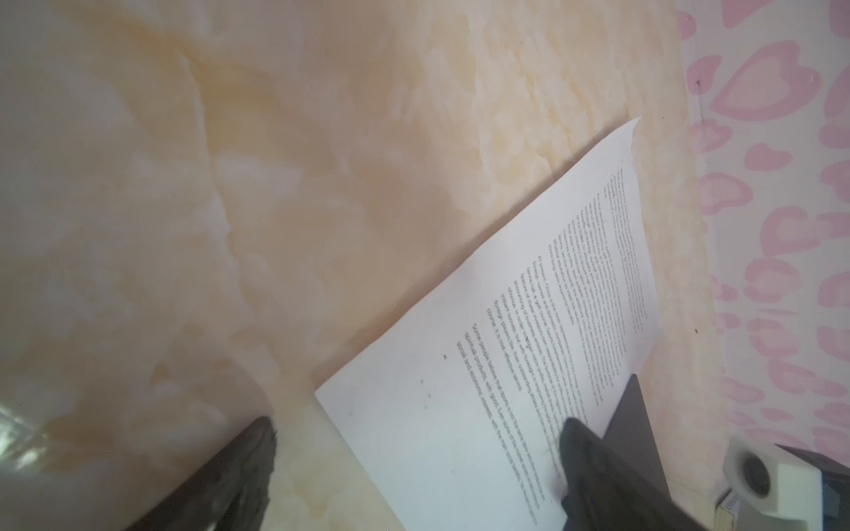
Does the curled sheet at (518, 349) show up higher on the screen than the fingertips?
Yes.
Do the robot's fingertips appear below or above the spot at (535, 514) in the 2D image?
Above.
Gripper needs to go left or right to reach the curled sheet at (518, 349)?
Right.
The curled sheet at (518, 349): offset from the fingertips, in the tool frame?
Right 2.4 inches, then down 1.1 inches, then forward 2.8 inches.
